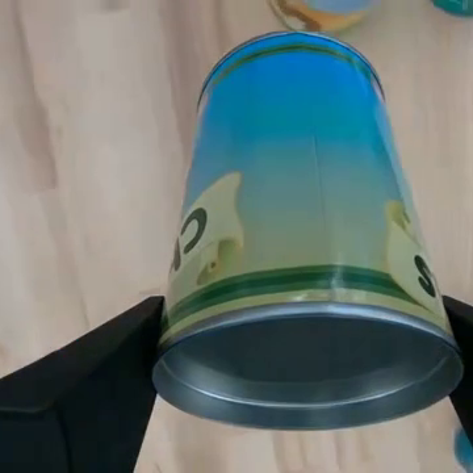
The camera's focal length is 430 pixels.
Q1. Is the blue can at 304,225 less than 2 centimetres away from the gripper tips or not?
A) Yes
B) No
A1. B)

